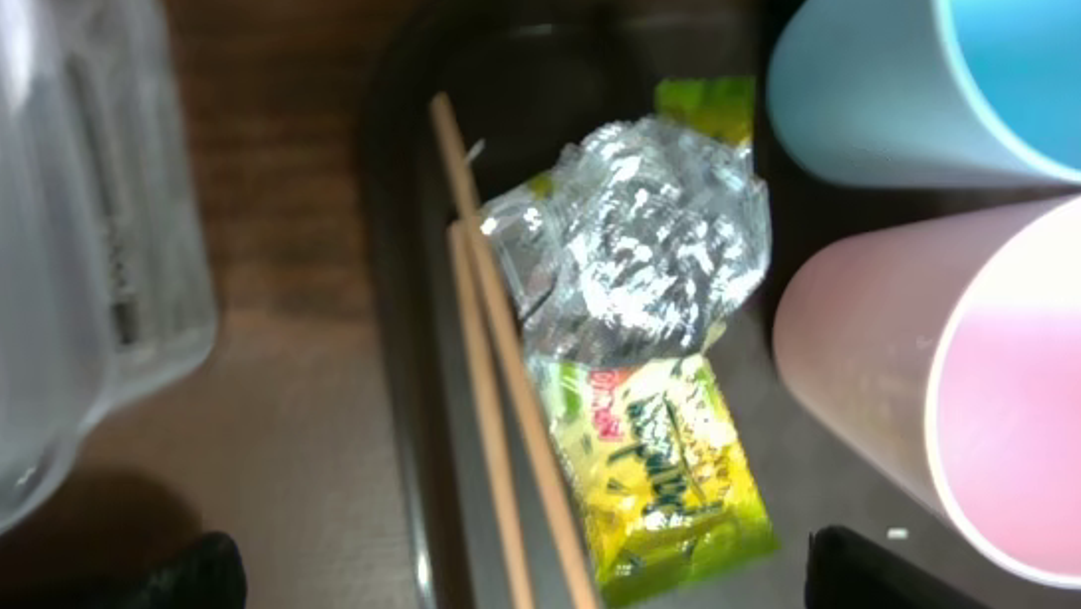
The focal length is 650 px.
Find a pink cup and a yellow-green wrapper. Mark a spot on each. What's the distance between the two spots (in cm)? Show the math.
Pink cup: at (1006, 346), depth ~ 15.6 cm
Yellow-green wrapper: at (675, 524), depth ~ 19.2 cm
Difference across the image ~ 9.1 cm
Depth difference = 19.2 - 15.6 = 3.6 cm
Straight-line distance = sqrt(difference across the image**2 + depth difference**2) = sqrt(9.1**2 + 3.6**2) = 9.8 cm
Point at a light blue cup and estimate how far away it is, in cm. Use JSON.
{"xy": [953, 80], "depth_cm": 11.0}
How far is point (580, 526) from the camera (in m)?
0.195
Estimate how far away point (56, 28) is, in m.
0.117
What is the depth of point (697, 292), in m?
0.166
